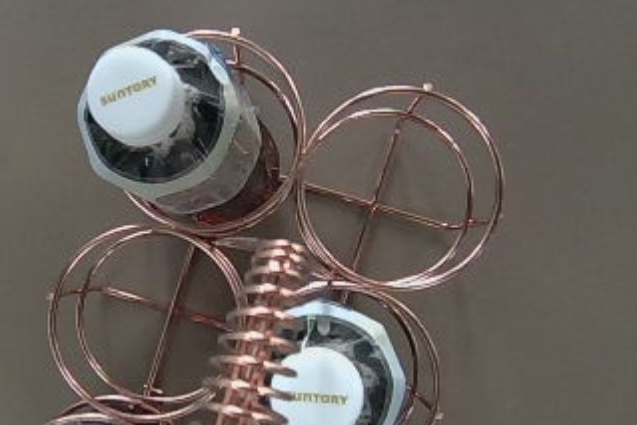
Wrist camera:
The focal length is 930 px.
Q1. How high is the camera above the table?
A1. 52 cm

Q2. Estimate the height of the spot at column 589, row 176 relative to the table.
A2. 0 cm

